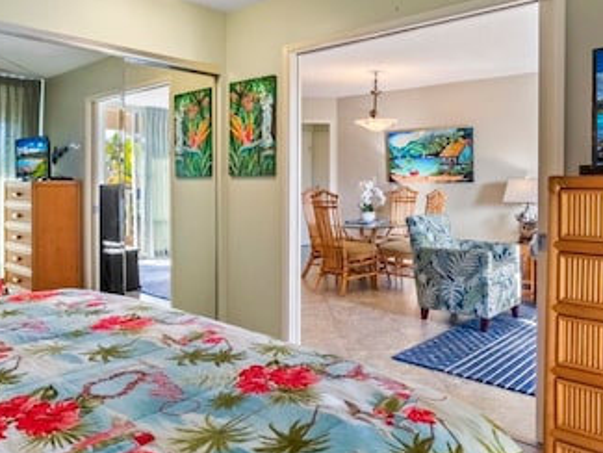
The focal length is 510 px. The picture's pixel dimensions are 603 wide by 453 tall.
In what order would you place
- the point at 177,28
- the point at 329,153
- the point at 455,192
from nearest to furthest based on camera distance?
the point at 177,28 → the point at 455,192 → the point at 329,153

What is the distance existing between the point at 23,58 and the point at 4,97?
25 centimetres

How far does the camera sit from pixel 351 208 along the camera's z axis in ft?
25.1

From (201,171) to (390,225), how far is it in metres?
2.73

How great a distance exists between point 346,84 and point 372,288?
260cm

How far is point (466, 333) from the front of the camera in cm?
417

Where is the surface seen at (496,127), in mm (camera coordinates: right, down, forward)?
(2349, -1217, 6134)

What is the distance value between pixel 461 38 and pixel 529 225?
2301 mm

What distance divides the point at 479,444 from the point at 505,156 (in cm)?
567

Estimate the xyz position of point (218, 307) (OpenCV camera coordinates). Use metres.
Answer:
(-0.62, 0.58, 3.88)

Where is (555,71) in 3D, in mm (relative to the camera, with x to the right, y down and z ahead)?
(1110, -683, 2202)

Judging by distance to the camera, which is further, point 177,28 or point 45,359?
point 177,28

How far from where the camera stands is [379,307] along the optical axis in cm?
506

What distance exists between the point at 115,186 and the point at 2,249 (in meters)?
0.91

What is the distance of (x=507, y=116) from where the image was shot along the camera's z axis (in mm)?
6046

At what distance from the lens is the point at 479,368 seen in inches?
135

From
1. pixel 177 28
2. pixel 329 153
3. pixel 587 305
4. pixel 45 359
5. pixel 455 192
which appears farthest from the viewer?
pixel 329 153

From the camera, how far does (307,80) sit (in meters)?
6.13

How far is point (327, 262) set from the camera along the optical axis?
591 cm

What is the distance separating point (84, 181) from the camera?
3.48 meters

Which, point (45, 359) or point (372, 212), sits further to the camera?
point (372, 212)

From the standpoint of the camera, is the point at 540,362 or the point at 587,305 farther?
the point at 540,362

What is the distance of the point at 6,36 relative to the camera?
272 centimetres
